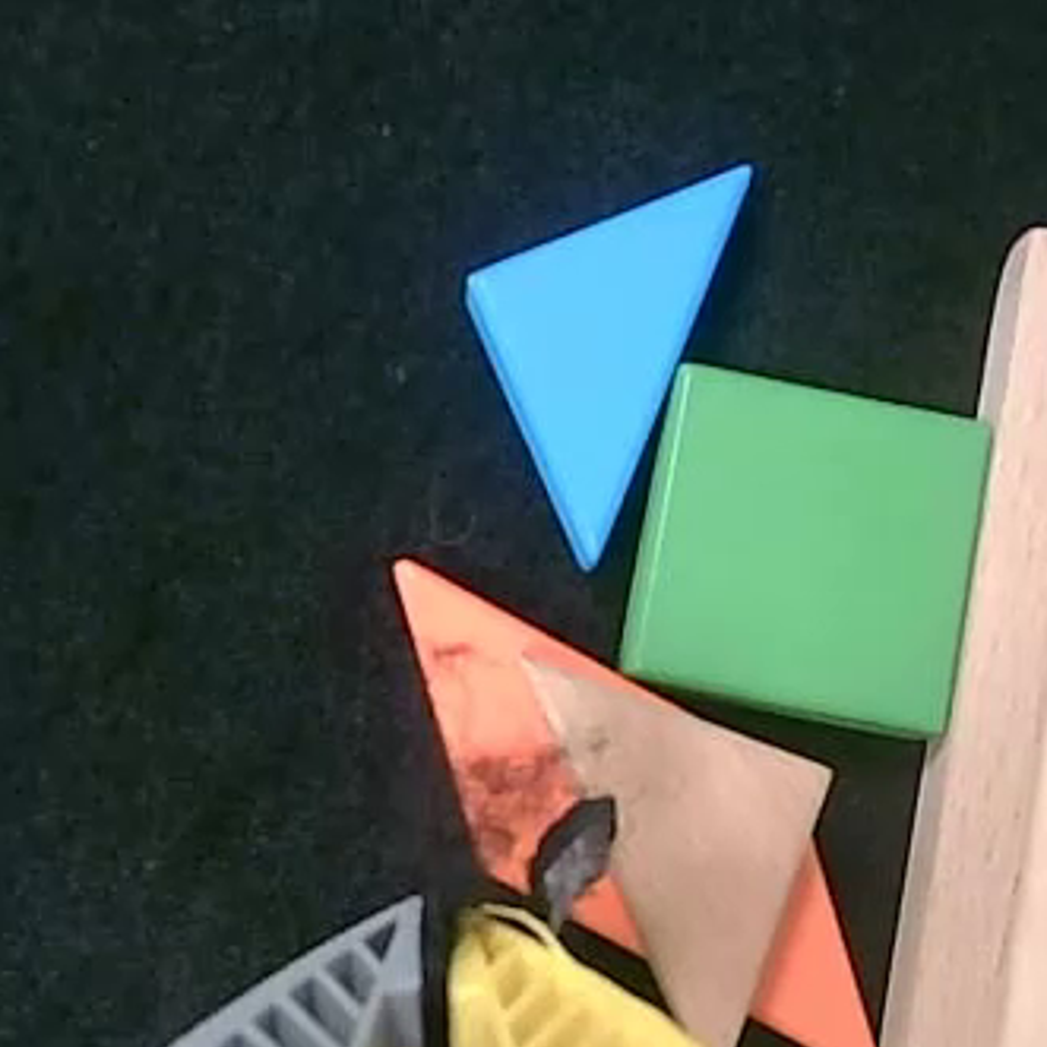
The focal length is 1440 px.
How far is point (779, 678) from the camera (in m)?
0.15
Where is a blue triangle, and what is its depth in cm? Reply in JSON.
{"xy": [612, 336], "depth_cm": 15.7}
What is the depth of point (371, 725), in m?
0.15
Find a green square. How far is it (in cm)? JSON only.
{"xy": [808, 545], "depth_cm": 15.3}
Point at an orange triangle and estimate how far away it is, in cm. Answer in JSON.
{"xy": [479, 722], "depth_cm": 15.0}
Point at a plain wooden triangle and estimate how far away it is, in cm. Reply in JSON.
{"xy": [700, 836], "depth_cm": 14.3}
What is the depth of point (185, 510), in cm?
15.6
